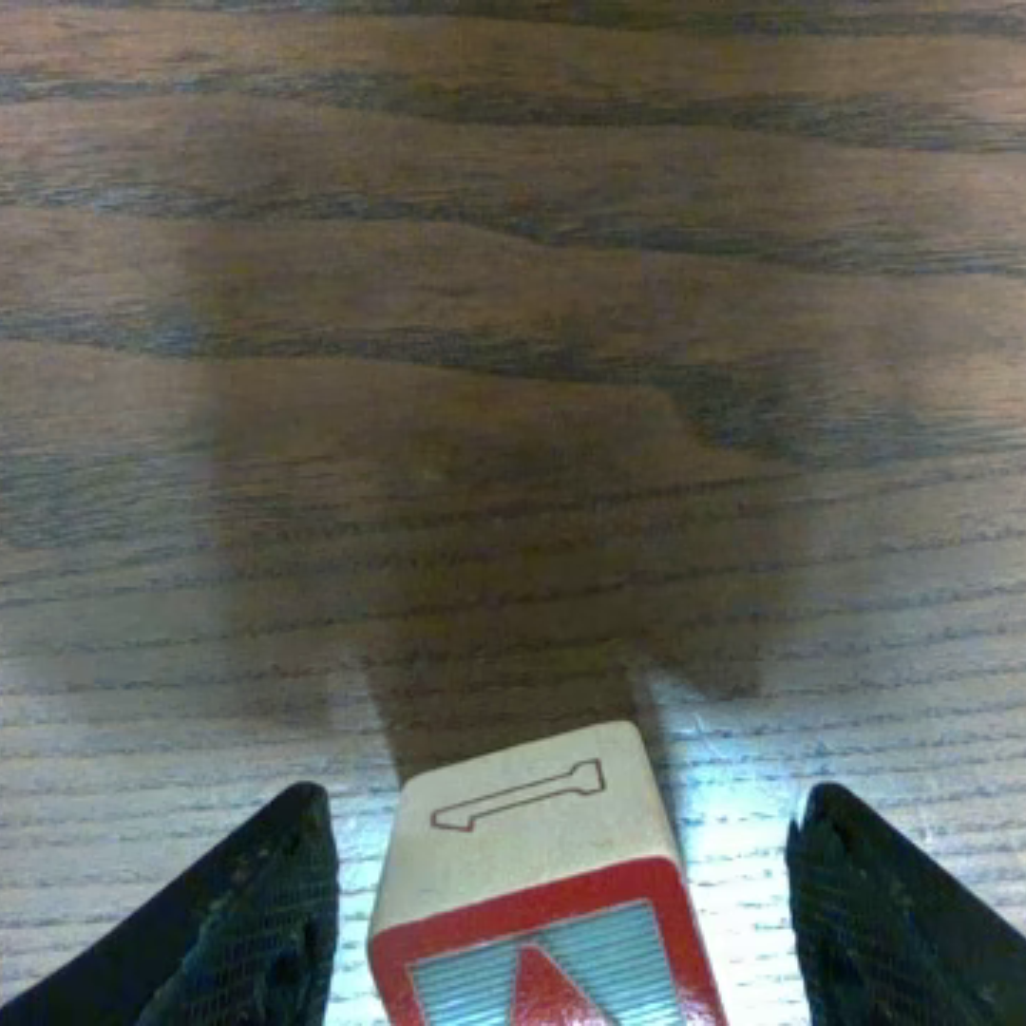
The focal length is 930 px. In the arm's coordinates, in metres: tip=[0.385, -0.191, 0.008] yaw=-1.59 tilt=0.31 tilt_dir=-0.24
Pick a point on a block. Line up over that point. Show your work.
Block: at (534, 916)
Going straight down, the gripper lands at: (548, 841)
Gap right in the picture ≈ -0.002 m
Gap up in the picture ≈ 0.002 m
Picture right, in the arm's axes = (cos(yaw), sin(yaw)) = (cos(-1.59), sin(-1.59)) = (-0.019, -1.000)
Picture up, in the arm's axes = (-sin(yaw), cos(yaw)) = (1.000, -0.019)
Move = gap right × picture right + gap up × picture up = -0.002 × (-0.019, -1.000) + 0.002 × (1.000, -0.019) = (0.002, 0.002) m
New position = tip + move = (0.385, -0.191) + (0.002, 0.002) = (0.387, -0.189) m
Length of the move = √(0.002² + 0.002²) = 0.003 m
Lined up already (within 0.02 m)? 0.003 < 0.02, so yes
